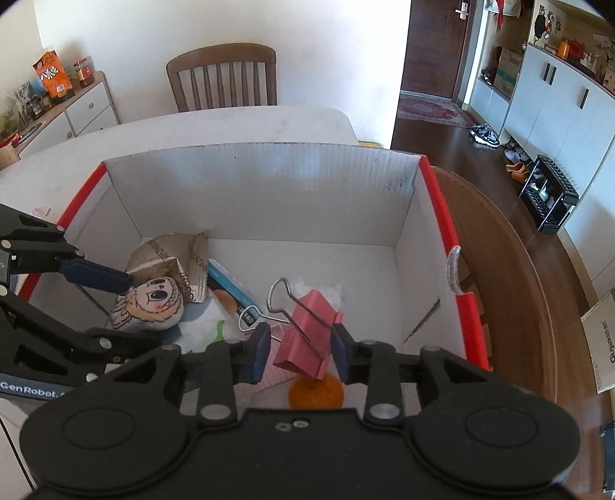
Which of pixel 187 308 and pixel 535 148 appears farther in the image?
pixel 535 148

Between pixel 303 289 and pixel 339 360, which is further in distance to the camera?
pixel 303 289

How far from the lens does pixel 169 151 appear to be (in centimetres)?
19.2

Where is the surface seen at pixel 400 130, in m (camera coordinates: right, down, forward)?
(0.714, -0.958, 1.836)

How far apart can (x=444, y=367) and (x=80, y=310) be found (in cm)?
24.4

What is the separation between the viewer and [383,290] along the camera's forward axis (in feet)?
0.76

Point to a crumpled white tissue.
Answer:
[332,295]

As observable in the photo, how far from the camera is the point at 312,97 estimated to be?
1.00 m

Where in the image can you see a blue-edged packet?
[227, 286]

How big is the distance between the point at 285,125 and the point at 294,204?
0.786 ft

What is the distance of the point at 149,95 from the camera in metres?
0.94

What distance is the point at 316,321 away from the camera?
0.17m

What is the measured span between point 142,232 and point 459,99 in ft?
9.74

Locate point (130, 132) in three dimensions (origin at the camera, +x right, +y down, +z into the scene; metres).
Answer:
(-0.331, -0.250, 0.439)

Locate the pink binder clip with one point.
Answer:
(308,339)

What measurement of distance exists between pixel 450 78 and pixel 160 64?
2.52 meters

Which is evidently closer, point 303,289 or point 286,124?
point 303,289

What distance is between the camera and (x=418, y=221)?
188 mm

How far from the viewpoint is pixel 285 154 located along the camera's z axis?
19.2 centimetres

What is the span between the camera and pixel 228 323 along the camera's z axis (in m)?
0.17
